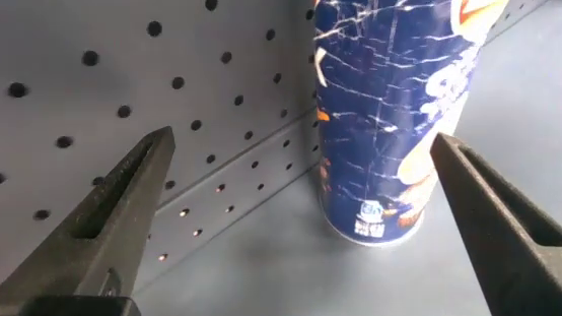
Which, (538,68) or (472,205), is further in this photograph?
(538,68)

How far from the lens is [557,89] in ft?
0.974

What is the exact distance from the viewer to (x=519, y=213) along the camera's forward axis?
3.48 inches

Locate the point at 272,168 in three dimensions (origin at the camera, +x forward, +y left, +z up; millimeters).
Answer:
(207, 6, -6)

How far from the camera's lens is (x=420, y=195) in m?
0.171

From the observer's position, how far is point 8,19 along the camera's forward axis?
8.7cm

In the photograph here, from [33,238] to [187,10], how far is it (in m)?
0.108

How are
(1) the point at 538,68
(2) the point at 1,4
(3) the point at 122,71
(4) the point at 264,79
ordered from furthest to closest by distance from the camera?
1. (1) the point at 538,68
2. (4) the point at 264,79
3. (3) the point at 122,71
4. (2) the point at 1,4

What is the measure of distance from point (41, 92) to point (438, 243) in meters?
0.212

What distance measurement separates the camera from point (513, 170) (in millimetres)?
240

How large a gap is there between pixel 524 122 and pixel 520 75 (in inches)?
2.68

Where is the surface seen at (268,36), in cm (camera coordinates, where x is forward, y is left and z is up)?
(14.9, 0.6, 5.4)

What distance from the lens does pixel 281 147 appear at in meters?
0.202

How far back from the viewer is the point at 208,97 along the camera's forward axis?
14.6 centimetres

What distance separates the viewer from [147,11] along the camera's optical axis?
0.109 metres

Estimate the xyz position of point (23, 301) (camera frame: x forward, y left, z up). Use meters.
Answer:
(0.063, 0.050, -0.028)

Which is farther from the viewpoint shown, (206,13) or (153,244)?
(153,244)

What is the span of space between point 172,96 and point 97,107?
0.093 ft

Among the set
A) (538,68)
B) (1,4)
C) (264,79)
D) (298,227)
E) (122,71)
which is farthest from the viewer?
(538,68)

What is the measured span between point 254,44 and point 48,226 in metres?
0.114

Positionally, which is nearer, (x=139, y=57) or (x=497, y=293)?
(x=497, y=293)

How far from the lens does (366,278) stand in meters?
0.190

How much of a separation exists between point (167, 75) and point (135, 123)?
0.023 meters
